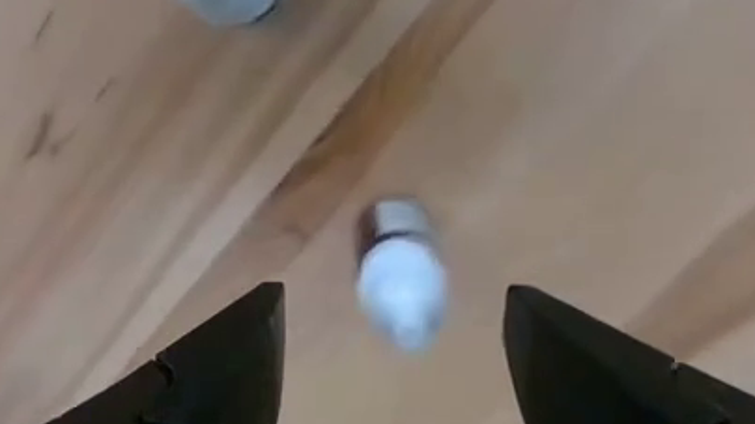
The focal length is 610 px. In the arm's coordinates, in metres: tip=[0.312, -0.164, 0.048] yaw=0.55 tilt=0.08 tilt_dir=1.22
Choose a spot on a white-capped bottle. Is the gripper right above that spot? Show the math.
White-capped bottle: at (400, 277)
Where the gripper would land: (402, 303)
Offset right in the picture: about 0.001 m
Offset up in the picture: about 0.003 m
Picture right, in the arm's axes = (cos(yaw), sin(yaw)) = (cos(0.55), sin(0.55)) = (0.853, 0.523)
Picture up, in the arm's axes = (-sin(yaw), cos(yaw)) = (-0.523, 0.853)
Move = offset right * picture right + offset up * picture up = 0.001 * (0.853, 0.523) + 0.003 * (-0.523, 0.853) = (-0.001, 0.003) m
New position = tip + move = (0.312, -0.164) + (-0.001, 0.003) = (0.311, -0.161) m
Length of the move = sqrt((-0.001)^2 + 0.003^2) = 0.003 m
Lined up (within 0.02 m)? 0.003 < 0.02, so yes
